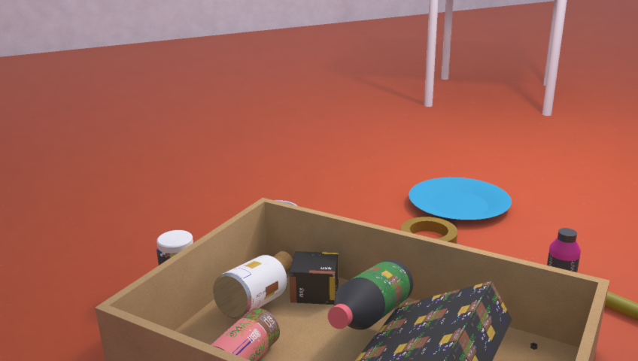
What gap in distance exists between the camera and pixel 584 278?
2.913ft

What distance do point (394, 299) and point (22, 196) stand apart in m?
1.01

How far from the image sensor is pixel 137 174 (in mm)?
1588

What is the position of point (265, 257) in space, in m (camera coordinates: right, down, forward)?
(-0.089, 0.128, 1.028)

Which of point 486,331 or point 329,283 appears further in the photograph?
point 329,283

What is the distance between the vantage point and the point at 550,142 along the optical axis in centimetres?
174.9

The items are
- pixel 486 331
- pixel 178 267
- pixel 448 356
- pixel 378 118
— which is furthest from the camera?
pixel 378 118

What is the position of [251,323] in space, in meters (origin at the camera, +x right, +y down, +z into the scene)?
(-0.098, 0.207, 0.900)

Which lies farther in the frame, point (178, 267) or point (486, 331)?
point (178, 267)

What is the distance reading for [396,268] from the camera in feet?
3.07

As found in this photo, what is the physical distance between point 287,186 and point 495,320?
0.77 metres

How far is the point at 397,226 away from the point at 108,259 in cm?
58.3

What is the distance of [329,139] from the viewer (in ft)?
5.93

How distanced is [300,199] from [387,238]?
43.0 centimetres

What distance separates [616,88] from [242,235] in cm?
173.2

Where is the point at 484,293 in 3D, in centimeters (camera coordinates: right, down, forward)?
(21.9, 15.0, 82.3)

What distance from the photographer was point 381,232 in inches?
40.81

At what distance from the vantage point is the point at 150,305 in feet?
3.03

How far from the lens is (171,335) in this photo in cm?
78.5

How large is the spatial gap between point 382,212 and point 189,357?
0.68 m

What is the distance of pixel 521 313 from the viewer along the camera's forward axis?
958 mm

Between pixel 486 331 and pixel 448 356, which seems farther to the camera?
pixel 486 331

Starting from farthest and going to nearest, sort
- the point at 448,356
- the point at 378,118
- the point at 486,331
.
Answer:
the point at 378,118, the point at 486,331, the point at 448,356
